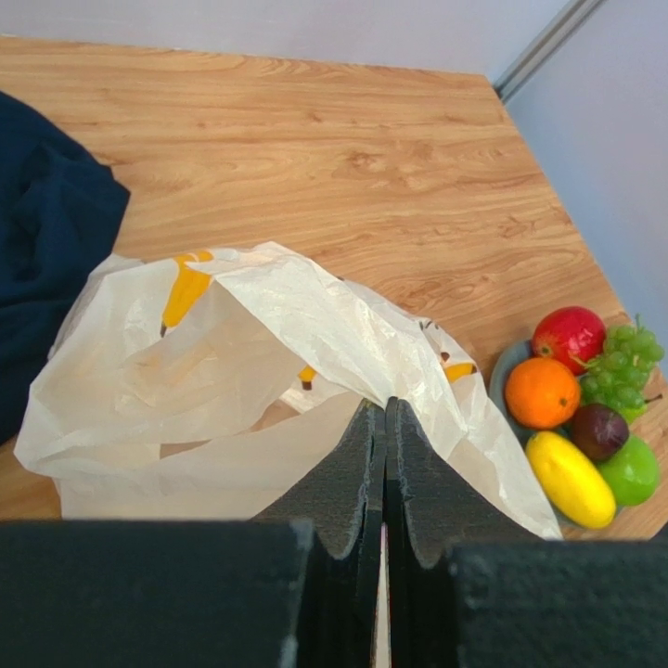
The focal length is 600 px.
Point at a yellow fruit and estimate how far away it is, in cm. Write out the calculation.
Location: (576, 488)
Endpoints: (531, 438), (608, 524)
Size in pixels = √((608 - 531)² + (524 - 438)²) = 115 px
Physical size ≈ 11.5 cm
Distance from the camera = focal length · physical size / size in pixels = 600 · 11.5 / 115 = 60.0 cm
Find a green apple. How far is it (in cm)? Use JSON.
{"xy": [629, 471], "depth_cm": 61.7}
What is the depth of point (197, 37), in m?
0.63
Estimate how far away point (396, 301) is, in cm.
65.1
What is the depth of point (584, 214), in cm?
97.1
